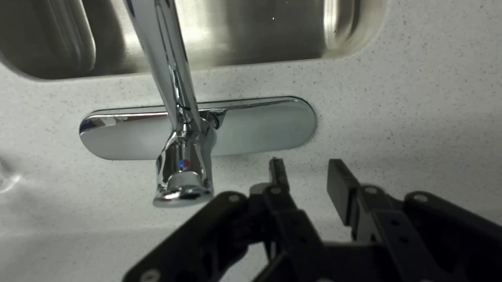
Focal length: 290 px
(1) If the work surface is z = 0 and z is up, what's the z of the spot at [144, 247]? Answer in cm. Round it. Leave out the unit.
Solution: 2
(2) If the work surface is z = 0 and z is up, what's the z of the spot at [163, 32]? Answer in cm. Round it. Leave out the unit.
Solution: 11
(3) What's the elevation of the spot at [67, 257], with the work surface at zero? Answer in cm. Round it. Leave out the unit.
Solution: 3
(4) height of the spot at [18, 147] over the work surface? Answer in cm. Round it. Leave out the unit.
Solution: 0
